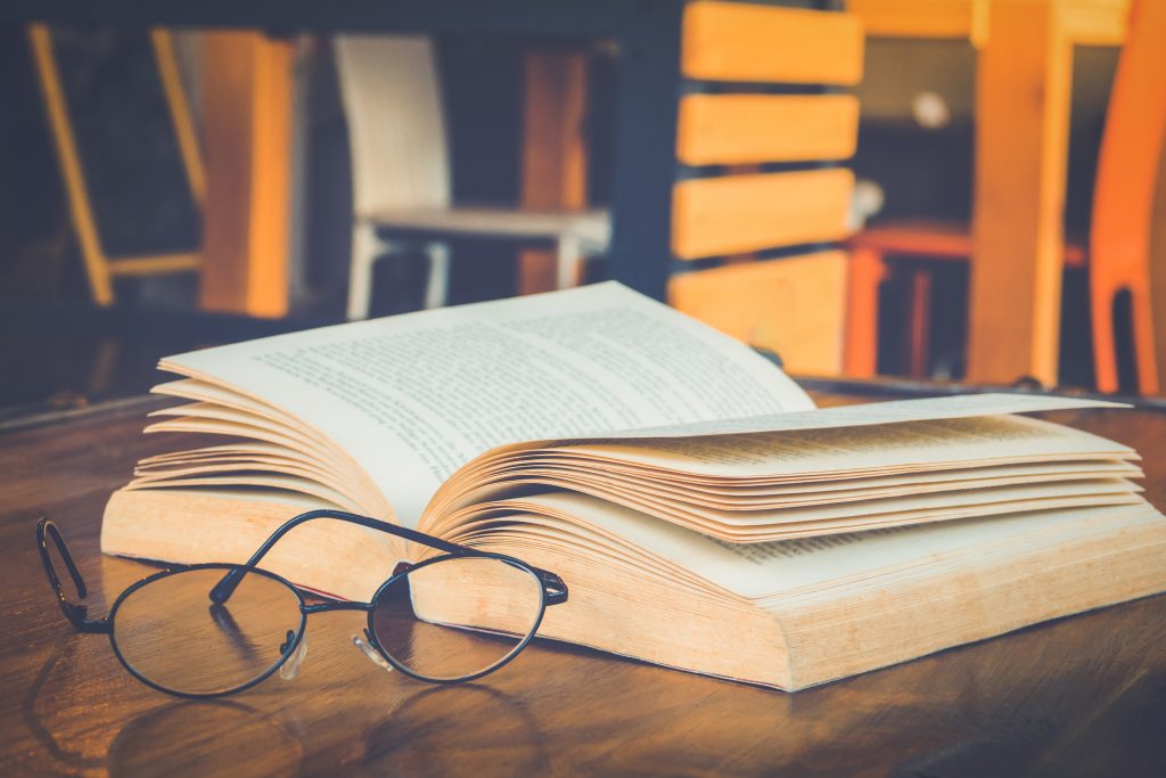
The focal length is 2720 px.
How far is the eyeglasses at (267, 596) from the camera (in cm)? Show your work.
Opposite edges: (59, 609), (567, 593)
Real size ≈ 12.6 cm
Apparent size = sqrt((567 - 59)^2 + (609 - 593)^2) = 508 px
Distance = focal length * real size / apparent size = 2720 * 12.6 / 508 = 67.5 cm
